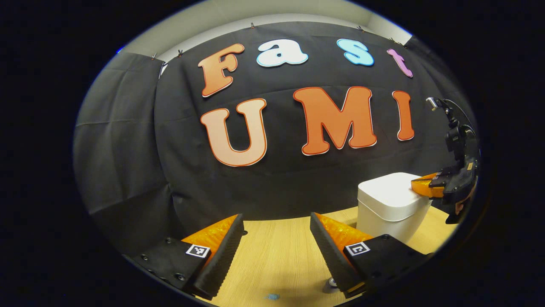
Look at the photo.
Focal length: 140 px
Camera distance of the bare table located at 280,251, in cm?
37.7 centimetres

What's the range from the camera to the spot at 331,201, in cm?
55.0 centimetres

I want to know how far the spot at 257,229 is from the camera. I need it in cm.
54.5 centimetres

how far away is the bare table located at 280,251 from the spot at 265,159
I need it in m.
0.415 metres

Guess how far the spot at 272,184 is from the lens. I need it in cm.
56.3 centimetres

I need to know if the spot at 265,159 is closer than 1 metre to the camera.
yes

